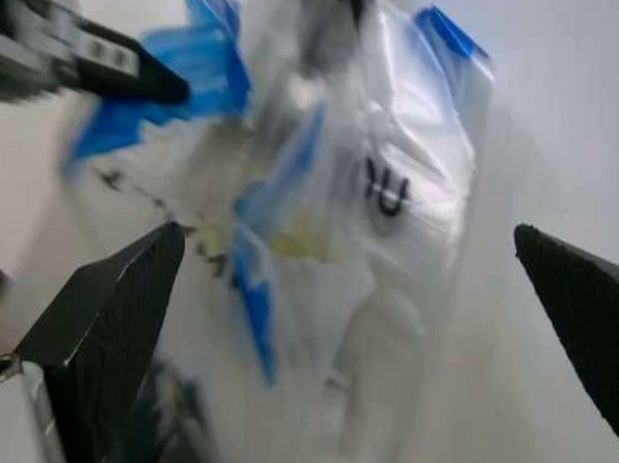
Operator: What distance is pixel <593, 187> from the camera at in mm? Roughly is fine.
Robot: 338 mm.
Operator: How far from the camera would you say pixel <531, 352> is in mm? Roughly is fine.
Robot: About 382 mm from the camera.
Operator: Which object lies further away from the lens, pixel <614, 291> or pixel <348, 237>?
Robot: Pixel <348, 237>, by depth.
